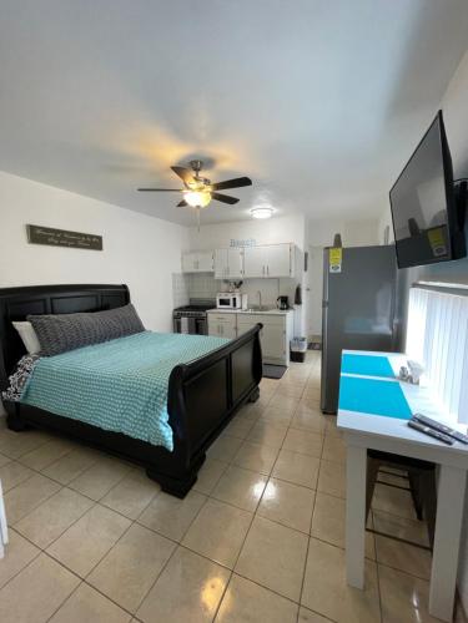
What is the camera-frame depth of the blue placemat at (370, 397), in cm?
136.6
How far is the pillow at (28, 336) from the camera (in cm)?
251.4
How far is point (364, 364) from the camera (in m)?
1.849
